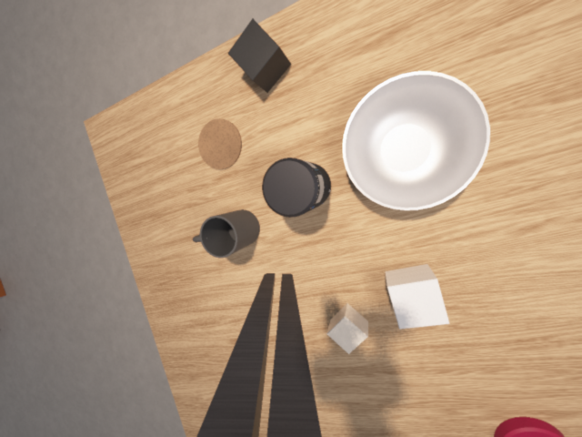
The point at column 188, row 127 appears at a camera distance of 466 millimetres.
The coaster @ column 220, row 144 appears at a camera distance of 447 millimetres.
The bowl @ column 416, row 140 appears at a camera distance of 354 millimetres.
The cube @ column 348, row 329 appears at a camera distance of 382 millimetres.
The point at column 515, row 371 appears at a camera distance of 363 millimetres.
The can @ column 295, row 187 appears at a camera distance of 307 millimetres.
